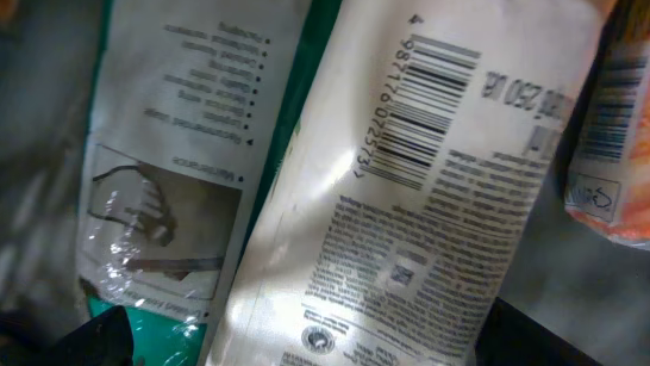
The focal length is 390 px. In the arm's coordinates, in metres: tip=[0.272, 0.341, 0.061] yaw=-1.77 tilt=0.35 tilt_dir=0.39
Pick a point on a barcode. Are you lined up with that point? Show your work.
Barcode: at (420, 106)
Spot straight below the gripper: (291, 327)
Error right in the image ≈ 0.026 m
Error up in the image ≈ 0.053 m
Image right, in the arm's axes = (cos(yaw), sin(yaw)) = (cos(-1.77), sin(-1.77)) = (-0.198, -0.980)
Image up, in the arm's axes = (-sin(yaw), cos(yaw)) = (0.980, -0.198)
Move = error right × image right + error up × image up = 0.026 × (-0.198, -0.980) + 0.053 × (0.980, -0.198) = (0.047, -0.036) m
Goal = tip + move = (0.272, 0.341) + (0.047, -0.036) = (0.319, 0.305) m
Length of the move = √(0.047² + (-0.036)²) = 0.059 m
Lined up (within 0.02 m)? 0.059 ≥ 0.02, so no
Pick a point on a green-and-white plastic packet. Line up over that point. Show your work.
Green-and-white plastic packet: at (204, 31)
Spot straight below the gripper: (291, 327)
Error right in the image ≈ -0.035 m
Error up in the image ≈ 0.078 m
Image right, in the arm's axes = (cos(yaw), sin(yaw)) = (cos(-1.77), sin(-1.77)) = (-0.198, -0.980)
Image up, in the arm's axes = (-sin(yaw), cos(yaw)) = (0.980, -0.198)
Move = error right × image right + error up × image up = -0.035 × (-0.198, -0.980) + 0.078 × (0.980, -0.198) = (0.083, 0.019) m
Goal = tip + move = (0.272, 0.341) + (0.083, 0.019) = (0.355, 0.360) m
Length of the move = √(0.083² + 0.019²) = 0.085 m
Lined up before the move (within 0.02 m)? 0.085 ≥ 0.02, so no
